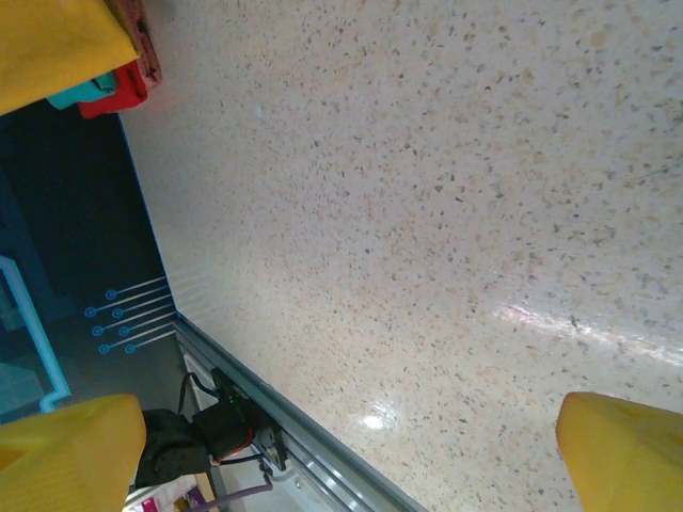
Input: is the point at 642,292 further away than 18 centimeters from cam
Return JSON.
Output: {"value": false}
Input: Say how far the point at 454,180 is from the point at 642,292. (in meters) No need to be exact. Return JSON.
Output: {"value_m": 0.08}
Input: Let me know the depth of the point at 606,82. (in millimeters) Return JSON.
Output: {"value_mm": 129}
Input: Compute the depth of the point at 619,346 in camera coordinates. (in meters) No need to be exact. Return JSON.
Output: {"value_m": 0.15}
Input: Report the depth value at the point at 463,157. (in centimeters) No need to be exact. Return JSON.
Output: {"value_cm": 18}
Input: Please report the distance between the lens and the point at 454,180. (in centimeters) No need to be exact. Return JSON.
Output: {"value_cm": 19}
